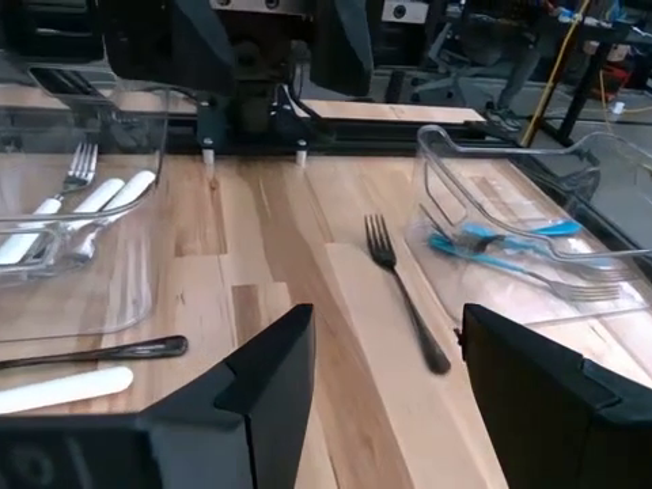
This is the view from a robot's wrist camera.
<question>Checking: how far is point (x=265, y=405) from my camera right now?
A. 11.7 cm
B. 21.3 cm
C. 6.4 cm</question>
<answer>C</answer>
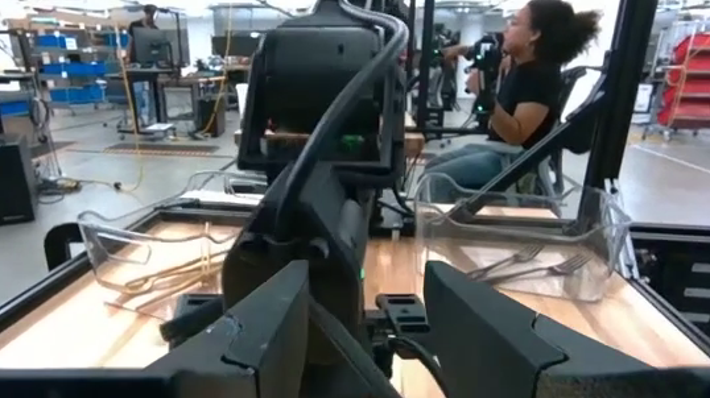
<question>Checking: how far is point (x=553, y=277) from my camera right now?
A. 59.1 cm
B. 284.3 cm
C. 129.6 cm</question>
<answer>A</answer>
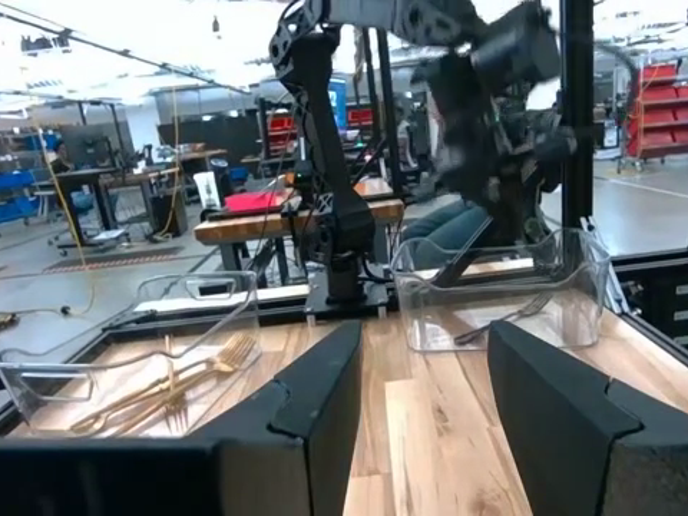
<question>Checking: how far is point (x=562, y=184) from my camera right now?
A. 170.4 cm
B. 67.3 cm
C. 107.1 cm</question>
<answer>B</answer>
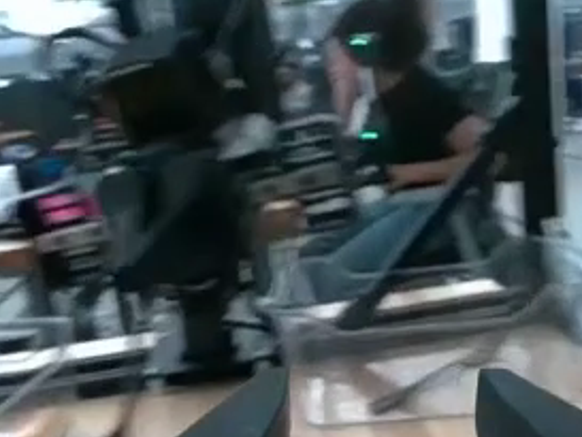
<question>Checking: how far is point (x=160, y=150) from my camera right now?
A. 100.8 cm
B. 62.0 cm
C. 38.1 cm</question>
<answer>C</answer>
